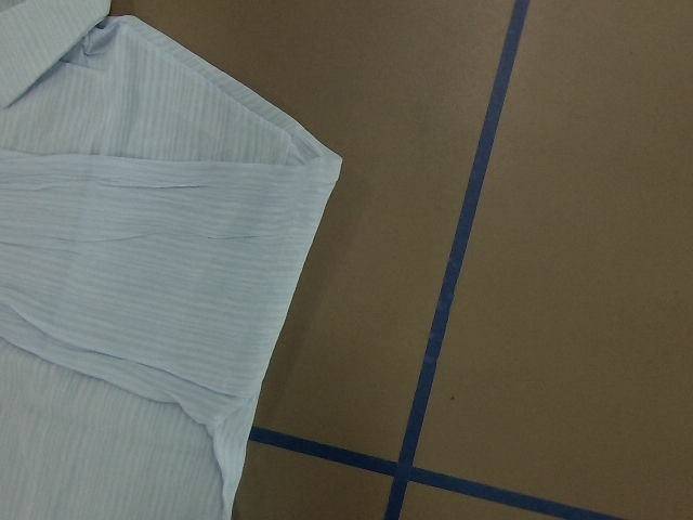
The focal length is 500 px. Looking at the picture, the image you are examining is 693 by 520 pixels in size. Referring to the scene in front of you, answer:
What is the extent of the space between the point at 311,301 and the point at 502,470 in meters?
0.175

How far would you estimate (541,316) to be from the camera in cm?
34.7

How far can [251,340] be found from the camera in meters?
0.331

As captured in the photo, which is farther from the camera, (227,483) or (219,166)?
(219,166)

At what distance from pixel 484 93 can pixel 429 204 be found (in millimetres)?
88

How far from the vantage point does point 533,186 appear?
13.81 inches

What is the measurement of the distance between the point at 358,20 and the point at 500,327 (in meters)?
0.239

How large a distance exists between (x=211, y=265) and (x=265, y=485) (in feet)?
0.508

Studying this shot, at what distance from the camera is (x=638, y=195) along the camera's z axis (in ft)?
1.149

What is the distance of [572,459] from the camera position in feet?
1.122

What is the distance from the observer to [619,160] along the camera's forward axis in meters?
0.351

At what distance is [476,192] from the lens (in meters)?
0.351

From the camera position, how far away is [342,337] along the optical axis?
34.6 cm

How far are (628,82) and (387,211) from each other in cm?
19.4

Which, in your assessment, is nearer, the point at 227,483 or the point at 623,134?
the point at 227,483

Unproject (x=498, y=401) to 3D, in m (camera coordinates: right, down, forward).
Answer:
(0.104, 0.098, 0.344)

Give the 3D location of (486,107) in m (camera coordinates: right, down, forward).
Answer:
(0.098, -0.106, 0.353)

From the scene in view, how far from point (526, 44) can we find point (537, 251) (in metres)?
0.147

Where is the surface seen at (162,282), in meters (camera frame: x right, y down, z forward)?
(-0.128, 0.016, 0.346)

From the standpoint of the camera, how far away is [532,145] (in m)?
0.352
